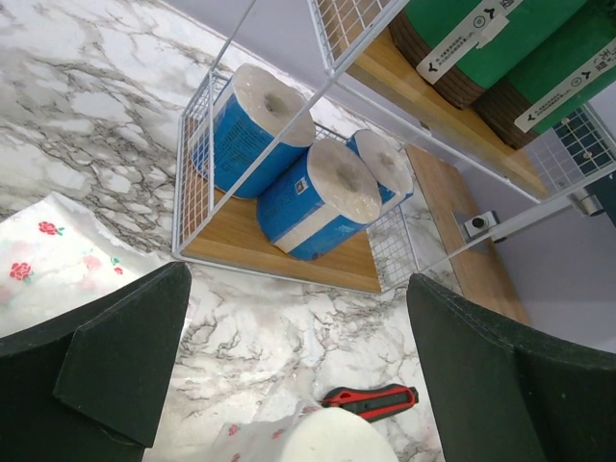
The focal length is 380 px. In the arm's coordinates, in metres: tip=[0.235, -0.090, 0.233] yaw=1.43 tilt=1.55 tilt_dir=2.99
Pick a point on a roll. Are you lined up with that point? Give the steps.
Roll: pixel (325, 197)
Going straight down, the gripper lands at: (125, 403)
Gap right in the image ≈ 0.105 m
Gap up in the image ≈ 0.190 m
Image right, in the arm's axes = (cos(yaw), sin(yaw)) = (cos(1.43), sin(1.43)) = (0.140, 0.990)
Image up, in the arm's axes = (-sin(yaw), cos(yaw)) = (-0.990, 0.140)
Move = gap right × image right + gap up × image up = 0.105 × (0.140, 0.990) + 0.190 × (-0.990, 0.140) = (-0.173, 0.131) m
Target = tip + move = (0.235, -0.090) + (-0.173, 0.131) = (0.062, 0.041) m
Distance to move = √((-0.173)² + 0.131²) = 0.217 m
Lined up (within 0.02 m)? 0.217 ≥ 0.02, so no
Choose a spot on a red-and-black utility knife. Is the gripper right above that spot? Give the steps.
Red-and-black utility knife: pixel (372, 404)
Going straight down, the gripper lands at: (125, 403)
Gap right in the image ≈ 0.254 m
Gap up in the image ≈ 0.036 m
Image right, in the arm's axes = (cos(yaw), sin(yaw)) = (cos(1.43), sin(1.43)) = (0.140, 0.990)
Image up, in the arm's axes = (-sin(yaw), cos(yaw)) = (-0.990, 0.140)
Move = gap right × image right + gap up × image up = 0.254 × (0.140, 0.990) + 0.036 × (-0.990, 0.140) = (0.000, 0.257) m
Target = tip + move = (0.235, -0.090) + (0.000, 0.257) = (0.235, 0.167) m
Distance to move = √(0.000² + 0.257²) = 0.257 m
Lined up (within 0.02 m)? 0.257 ≥ 0.02, so no
